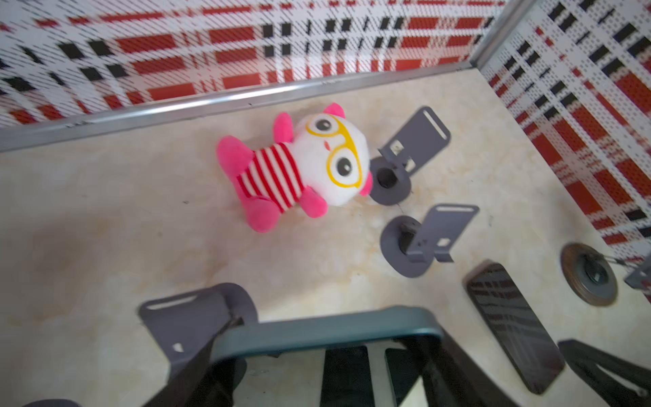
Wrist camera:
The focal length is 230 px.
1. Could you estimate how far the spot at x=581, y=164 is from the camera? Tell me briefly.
About 45.8 cm.
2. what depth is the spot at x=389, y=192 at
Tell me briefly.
The camera is 37.0 cm from the spot at x=389, y=192.
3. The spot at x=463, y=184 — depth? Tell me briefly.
About 40.3 cm.
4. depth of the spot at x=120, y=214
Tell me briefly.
It's 29.3 cm away.
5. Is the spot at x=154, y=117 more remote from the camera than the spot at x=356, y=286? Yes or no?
yes
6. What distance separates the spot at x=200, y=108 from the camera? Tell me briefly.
Depth: 38.8 cm.
